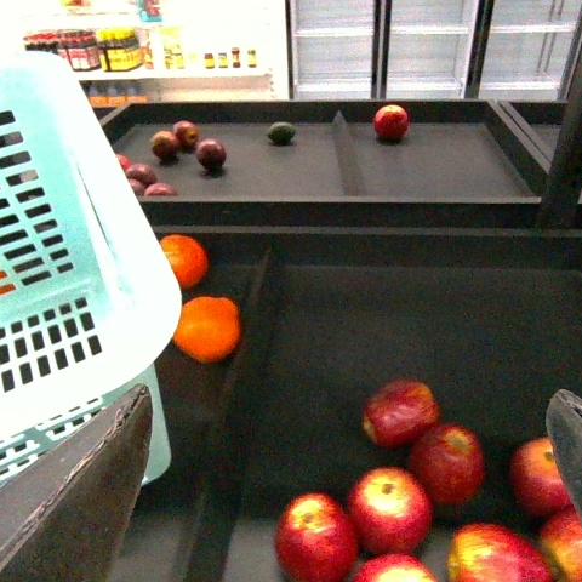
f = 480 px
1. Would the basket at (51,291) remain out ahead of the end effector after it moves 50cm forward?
No.
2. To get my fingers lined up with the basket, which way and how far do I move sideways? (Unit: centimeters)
Left: 24.3cm.
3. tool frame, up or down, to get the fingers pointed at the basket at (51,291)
Down.
